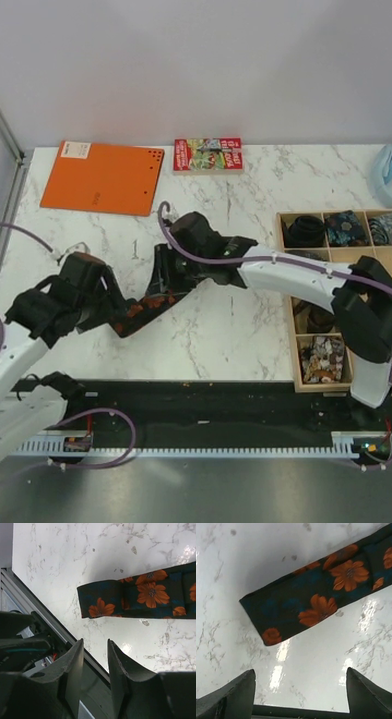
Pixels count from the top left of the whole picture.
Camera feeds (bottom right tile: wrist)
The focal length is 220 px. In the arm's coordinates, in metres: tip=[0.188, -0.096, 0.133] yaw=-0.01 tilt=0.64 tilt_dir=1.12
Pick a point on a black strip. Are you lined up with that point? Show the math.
Black strip: at (299, 594)
Going straight down, the gripper lands at: (279, 644)
Gap right in the picture ≈ 0.021 m
Gap up in the picture ≈ 0.048 m
Picture right, in the arm's axes = (cos(yaw), sin(yaw)) = (cos(-0.01), sin(-0.01)) = (1.000, -0.010)
Picture up, in the arm's axes = (-sin(yaw), cos(yaw)) = (0.010, 1.000)
Move = gap right · picture right + gap up · picture up = 0.021 · (1.000, -0.010) + 0.048 · (0.010, 1.000) = (0.021, 0.048) m
New position = tip + move = (0.188, -0.096) + (0.021, 0.048) = (0.209, -0.048) m
Distance to move = √(0.021² + 0.048²) = 0.052 m
Lined up (within 0.02 m)? 0.052 ≥ 0.02, so no
